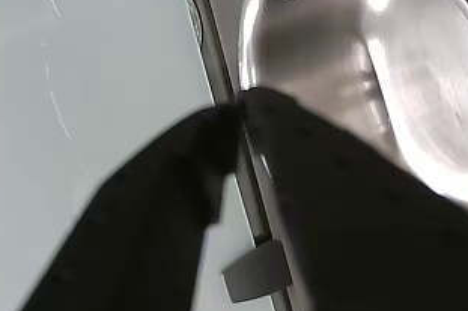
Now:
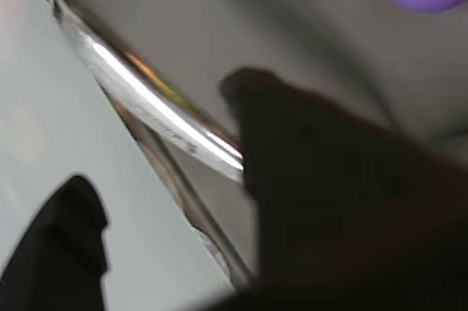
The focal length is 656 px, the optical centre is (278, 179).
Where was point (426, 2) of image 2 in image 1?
out of view
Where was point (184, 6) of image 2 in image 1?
out of view
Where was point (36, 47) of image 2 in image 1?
out of view
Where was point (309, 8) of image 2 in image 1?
out of view
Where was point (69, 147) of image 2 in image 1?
out of view
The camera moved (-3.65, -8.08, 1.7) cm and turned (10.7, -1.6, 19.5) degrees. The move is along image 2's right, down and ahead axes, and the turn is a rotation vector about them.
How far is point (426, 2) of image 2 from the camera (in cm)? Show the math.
Match in image 1: out of view, so can't triangulate
Depth by eye ≈ 28.4 cm
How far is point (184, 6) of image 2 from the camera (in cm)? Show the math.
Match in image 1: out of view, so can't triangulate
Depth by eye ≈ 47.0 cm
